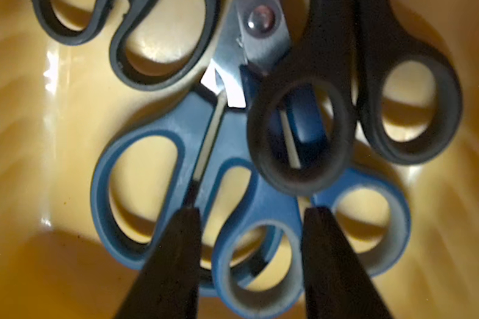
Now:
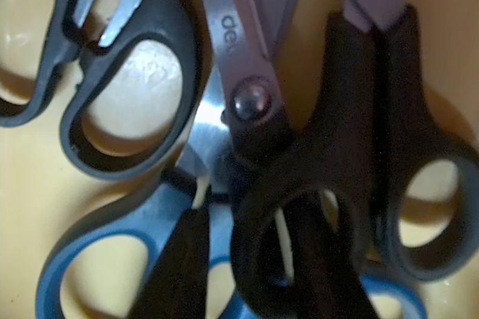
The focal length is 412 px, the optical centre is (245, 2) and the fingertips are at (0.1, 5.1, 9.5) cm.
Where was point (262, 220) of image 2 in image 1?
[267, 107]
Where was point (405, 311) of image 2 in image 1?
[391, 208]
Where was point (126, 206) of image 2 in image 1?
[160, 112]
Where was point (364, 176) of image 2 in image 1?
[346, 78]
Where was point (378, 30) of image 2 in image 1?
out of view
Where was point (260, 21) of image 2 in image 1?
out of view
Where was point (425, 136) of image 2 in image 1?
[395, 40]
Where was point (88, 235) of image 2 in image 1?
[132, 134]
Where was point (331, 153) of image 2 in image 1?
[319, 54]
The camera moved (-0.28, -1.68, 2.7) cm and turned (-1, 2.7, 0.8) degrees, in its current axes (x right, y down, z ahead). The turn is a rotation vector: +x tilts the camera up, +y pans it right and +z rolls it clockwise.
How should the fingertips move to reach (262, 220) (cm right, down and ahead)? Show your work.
Same point in image 1: (267, 107)
Lens distortion: small
With the camera's turn undone = (267, 107) rotated by (1, -2.7, -0.8) degrees = (249, 99)
Shift in y = 99 - 220 = -121 px
Pixels from centre = 99 - 2 = 97 px
Depth = (focal length * move down - pixels from centre * move ahead) / shift = (412 * (-1.68) - 97 * 2.7) / (-121) = (-692.16 - 261.9) / (-121) = -954.06 / (-121) = 7.9 cm
Right of the camera ~ 0.3 cm
Down from the camera ~ 3.9 cm
Offset = (right, down, depth) - fingertips = (0.3, 3.9, 7.9) - (0.1, 5.1, 9.5) = (0.2, -1.2, -1.6) cm
Would the fingertips close on that exact spot? maybe
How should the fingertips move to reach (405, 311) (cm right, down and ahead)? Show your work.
Same point in image 1: (391, 208)
Lens distortion: small
With the camera's turn undone = (391, 208) rotated by (1, -2.7, -0.8) degrees = (371, 194)
Shift in y = 194 - 311 = -117 px
Pixels from centre = 194 - 2 = 192 px
Depth = (focal length * move down - pixels from centre * move ahead) / shift = (412 * (-1.68) - 192 * 2.7) / (-117) = (-692.16 - 518.4) / (-117) = -1210.56 / (-117) = 10.3 cm
Right of the camera ~ 4.0 cm
Down from the camera ~ 7.3 cm
Offset = (right, down, depth) - fingertips = (4.0, 7.3, 10.3) - (0.1, 5.1, 9.5) = (3.9, 2.2, 0.8) cm
Would the fingertips close on that exact spot? no
